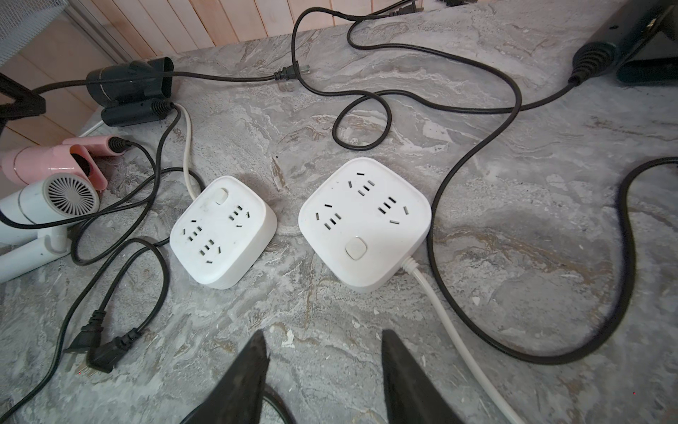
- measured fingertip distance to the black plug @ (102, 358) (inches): 10.6
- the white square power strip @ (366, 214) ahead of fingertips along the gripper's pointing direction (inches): 4.8
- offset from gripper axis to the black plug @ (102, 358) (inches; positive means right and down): (-8.6, 5.4)
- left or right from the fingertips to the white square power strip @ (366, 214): right
